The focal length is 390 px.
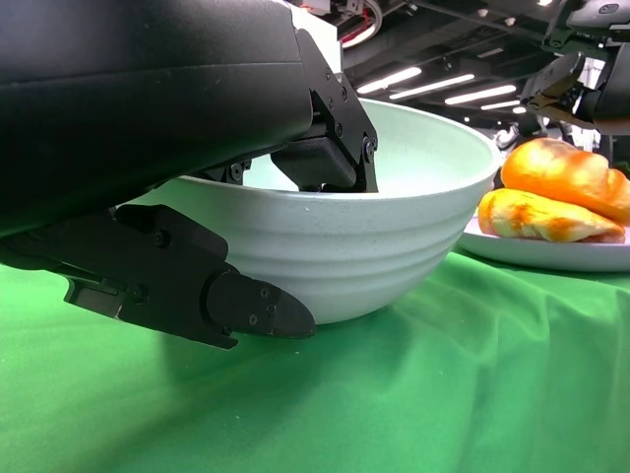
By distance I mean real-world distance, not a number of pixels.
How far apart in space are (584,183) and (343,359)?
233 millimetres

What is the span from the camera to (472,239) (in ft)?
1.102

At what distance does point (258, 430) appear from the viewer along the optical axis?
11.7 centimetres

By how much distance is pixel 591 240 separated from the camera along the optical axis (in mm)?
284

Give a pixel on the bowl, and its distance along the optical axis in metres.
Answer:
(394, 232), 0.149 metres

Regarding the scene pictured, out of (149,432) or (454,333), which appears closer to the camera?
(149,432)

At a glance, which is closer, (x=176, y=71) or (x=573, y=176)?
(x=176, y=71)

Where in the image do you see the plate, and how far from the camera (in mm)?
(551,256), 291 mm

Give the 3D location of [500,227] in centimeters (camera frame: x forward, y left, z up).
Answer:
(30.5, -14.3, 0.8)

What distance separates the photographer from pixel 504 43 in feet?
19.209

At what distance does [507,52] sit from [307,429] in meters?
7.407

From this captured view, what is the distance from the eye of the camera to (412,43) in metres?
5.786

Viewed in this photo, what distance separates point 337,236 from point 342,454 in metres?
0.071

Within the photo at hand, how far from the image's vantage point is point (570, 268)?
29.3 cm

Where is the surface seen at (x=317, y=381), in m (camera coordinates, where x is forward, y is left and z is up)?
(0.143, 0.002, -0.054)

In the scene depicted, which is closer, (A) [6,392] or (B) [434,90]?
(A) [6,392]

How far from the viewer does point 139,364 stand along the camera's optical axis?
0.508 feet

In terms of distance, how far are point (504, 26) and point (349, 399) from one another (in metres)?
6.550

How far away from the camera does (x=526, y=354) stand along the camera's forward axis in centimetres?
18.3
